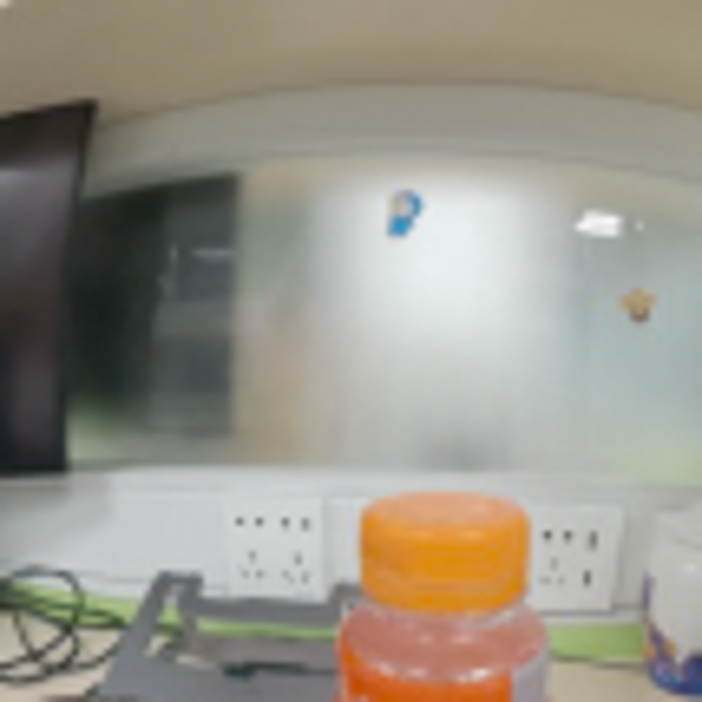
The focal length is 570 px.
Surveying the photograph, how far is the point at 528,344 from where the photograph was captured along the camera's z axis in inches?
17.40

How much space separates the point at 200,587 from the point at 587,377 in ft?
1.116

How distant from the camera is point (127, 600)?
464 millimetres

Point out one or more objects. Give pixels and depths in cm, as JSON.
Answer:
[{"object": "white power strip", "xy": [278, 541], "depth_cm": 42.8}]

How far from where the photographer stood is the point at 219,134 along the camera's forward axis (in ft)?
1.552

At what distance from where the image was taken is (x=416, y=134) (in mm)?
446

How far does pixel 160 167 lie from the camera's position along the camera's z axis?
0.488 metres

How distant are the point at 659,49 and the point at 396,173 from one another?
234 millimetres

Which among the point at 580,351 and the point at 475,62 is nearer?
the point at 475,62

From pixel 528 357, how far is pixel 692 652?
0.840ft

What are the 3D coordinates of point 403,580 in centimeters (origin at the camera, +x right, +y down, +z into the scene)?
(0.9, 4.2, 9.8)

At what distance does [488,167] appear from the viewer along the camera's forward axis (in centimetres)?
45.0

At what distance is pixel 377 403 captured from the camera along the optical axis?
461 millimetres

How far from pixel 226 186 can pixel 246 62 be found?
0.393 feet

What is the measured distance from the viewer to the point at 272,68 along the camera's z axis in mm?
418

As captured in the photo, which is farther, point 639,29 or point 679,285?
point 679,285

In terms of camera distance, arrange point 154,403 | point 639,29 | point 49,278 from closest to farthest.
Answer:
point 639,29 < point 49,278 < point 154,403

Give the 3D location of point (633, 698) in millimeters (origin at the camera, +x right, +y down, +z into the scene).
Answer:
(197, 238, 313)
